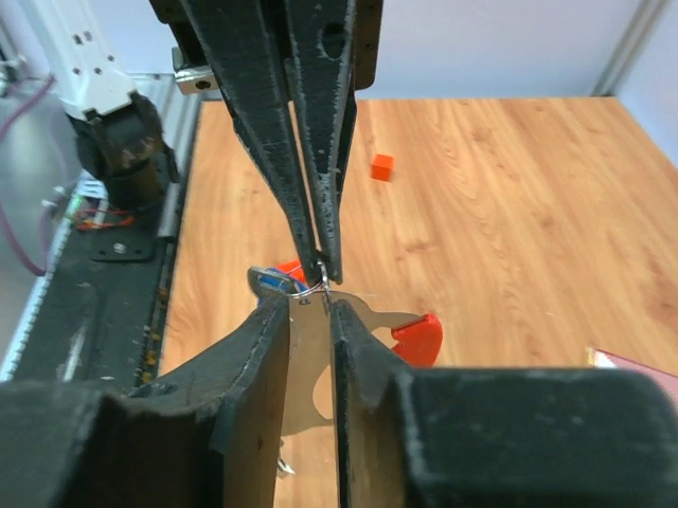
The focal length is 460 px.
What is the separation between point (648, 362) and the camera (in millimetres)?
473

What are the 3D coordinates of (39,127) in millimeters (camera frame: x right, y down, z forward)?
(-442, -187, 653)

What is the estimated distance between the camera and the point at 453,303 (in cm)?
50.4

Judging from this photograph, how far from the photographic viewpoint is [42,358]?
1.406 feet

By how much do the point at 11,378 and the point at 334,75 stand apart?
451mm

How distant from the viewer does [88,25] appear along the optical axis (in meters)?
0.405

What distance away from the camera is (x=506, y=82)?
82.6 centimetres

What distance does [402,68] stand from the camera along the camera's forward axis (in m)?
0.790

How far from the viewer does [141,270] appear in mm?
504

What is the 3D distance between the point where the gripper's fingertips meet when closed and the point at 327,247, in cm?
2.0

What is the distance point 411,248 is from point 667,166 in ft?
1.452

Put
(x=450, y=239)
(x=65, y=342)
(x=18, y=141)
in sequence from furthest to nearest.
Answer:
(x=18, y=141)
(x=450, y=239)
(x=65, y=342)

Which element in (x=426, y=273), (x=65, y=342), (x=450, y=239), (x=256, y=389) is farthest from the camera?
(x=450, y=239)

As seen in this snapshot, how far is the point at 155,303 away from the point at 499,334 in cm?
36.7

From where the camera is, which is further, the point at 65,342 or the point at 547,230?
the point at 547,230

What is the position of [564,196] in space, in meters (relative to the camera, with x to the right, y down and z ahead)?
(0.308, -0.079, 0.627)

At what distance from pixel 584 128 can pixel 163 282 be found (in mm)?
675

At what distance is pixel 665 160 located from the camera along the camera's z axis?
2.278 ft

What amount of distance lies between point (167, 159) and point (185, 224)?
0.309 ft

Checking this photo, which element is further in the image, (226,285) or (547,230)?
(547,230)

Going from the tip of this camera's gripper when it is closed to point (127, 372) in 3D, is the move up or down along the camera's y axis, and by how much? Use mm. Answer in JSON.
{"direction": "down", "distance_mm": 96}

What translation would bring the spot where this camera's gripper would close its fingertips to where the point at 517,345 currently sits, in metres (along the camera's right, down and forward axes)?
(0.195, 0.078, 0.327)

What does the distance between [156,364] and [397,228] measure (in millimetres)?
318

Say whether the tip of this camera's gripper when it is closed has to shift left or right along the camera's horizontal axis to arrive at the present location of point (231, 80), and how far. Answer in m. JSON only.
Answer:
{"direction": "left", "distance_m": 0.020}

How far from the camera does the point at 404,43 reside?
75.6 centimetres

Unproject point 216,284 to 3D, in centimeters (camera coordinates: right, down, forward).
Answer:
(-13.5, 3.3, 50.1)

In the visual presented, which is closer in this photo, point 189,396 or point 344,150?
point 189,396
